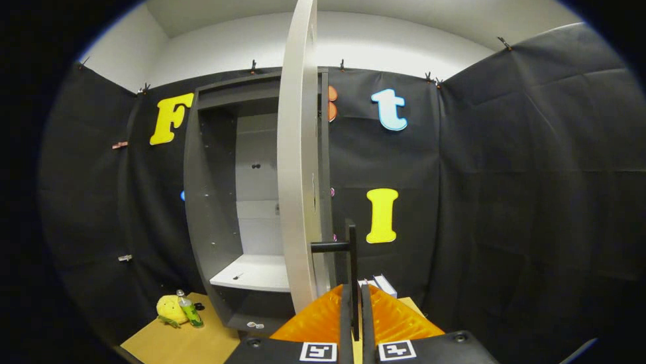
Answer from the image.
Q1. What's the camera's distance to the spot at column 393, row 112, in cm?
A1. Roughly 107.2 centimetres.

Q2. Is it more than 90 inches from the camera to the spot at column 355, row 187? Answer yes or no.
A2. No.

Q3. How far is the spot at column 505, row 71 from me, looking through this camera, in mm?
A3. Roughly 550 millimetres.

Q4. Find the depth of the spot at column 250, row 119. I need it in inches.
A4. Roughly 31.3 inches.

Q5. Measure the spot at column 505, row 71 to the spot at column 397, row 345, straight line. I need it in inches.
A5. Roughly 42.4 inches.

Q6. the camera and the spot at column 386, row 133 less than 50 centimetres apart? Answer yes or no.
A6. No.

